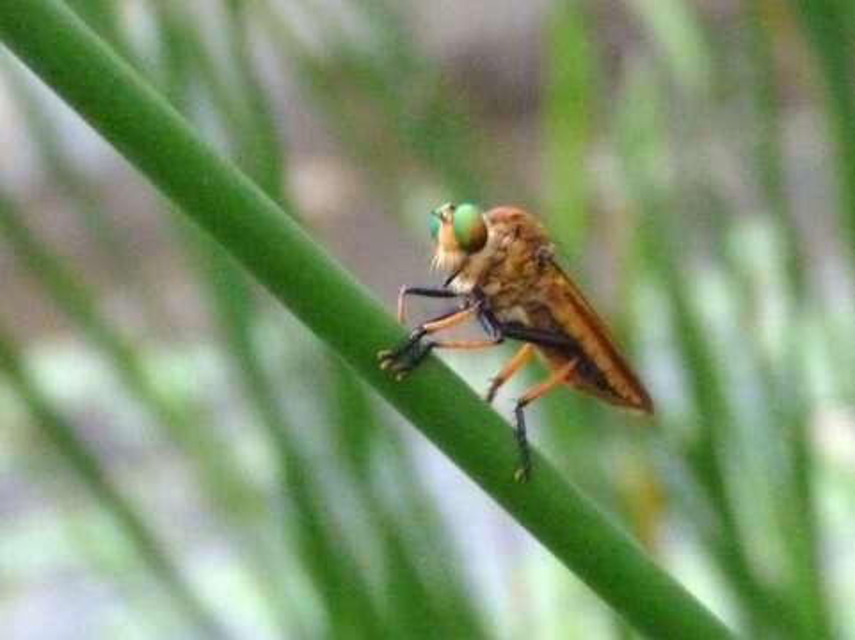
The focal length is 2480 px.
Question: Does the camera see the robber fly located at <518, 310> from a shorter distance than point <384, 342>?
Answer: No

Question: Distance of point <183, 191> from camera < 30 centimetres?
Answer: Yes

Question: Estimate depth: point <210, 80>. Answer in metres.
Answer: 0.184 metres

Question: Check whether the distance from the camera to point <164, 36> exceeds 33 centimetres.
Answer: No

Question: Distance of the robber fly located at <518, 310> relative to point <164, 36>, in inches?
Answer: 1.2 inches

